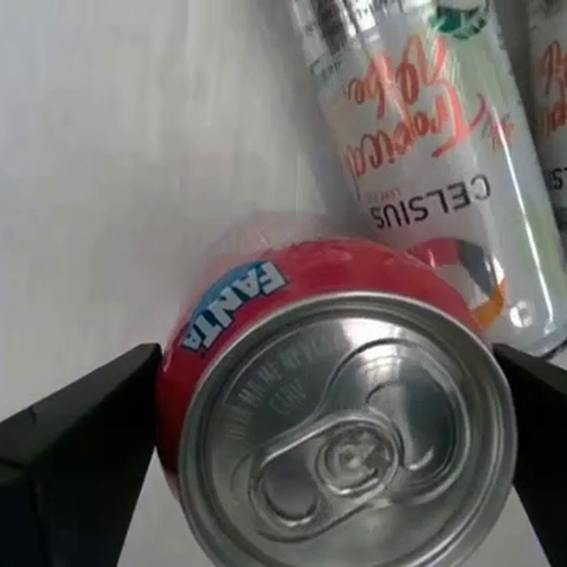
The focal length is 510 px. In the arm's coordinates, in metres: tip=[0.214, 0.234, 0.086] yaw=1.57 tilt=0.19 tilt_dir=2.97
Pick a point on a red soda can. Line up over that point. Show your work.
Red soda can: pixel (337, 416)
Where the gripper would land: (328, 371)
Error right in the picture ~ -0.003 m
Error up in the picture ~ 0.003 m
Picture right, in the arm's axes = (cos(yaw), sin(yaw)) = (cos(1.57), sin(1.57)) = (0.001, 1.000)
Picture up, in the arm's axes = (-sin(yaw), cos(yaw)) = (-1.000, 0.001)
Move = error right * picture right + error up * picture up = -0.003 * (0.001, 1.000) + 0.003 * (-1.000, 0.001) = (-0.003, -0.003) m
Target = tip + move = (0.214, 0.234) + (-0.003, -0.003) = (0.211, 0.231) m
Distance to move = sqrt((-0.003)**2 + (-0.003)**2) = 0.004 m
Lined up before the move (within 0.02 m)? 0.004 < 0.02, so yes
